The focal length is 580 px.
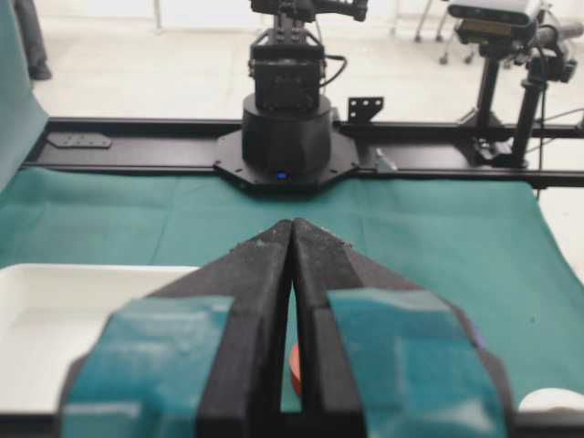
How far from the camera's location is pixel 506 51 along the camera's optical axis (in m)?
0.569

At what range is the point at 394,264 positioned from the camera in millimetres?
676

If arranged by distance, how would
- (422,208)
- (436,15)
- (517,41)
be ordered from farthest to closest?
(436,15), (422,208), (517,41)

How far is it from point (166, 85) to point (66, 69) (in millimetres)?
709

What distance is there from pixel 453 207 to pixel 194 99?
8.392ft

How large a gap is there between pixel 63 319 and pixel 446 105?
3.172 meters

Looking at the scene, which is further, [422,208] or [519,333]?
[422,208]

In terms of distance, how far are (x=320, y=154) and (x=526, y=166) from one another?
33.3cm

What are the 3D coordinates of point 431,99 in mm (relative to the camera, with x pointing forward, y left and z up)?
(3155, -799, 620)

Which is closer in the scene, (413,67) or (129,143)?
(129,143)

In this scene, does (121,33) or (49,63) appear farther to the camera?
(121,33)

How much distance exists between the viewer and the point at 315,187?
79.7 centimetres

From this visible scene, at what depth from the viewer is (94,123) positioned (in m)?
0.943

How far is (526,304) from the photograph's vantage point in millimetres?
100

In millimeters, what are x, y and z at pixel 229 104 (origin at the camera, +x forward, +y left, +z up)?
(3106, 293, 586)

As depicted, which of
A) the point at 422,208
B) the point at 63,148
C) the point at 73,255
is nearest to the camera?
the point at 73,255

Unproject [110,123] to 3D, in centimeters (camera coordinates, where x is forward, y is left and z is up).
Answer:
(94.3, 28.2, 14.7)

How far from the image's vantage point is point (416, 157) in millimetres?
912

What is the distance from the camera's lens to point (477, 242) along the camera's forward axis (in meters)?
0.719

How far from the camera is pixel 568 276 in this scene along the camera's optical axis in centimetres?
65.8

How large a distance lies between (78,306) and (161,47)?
4171 mm

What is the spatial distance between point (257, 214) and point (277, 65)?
0.193 metres

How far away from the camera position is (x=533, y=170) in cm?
87.3
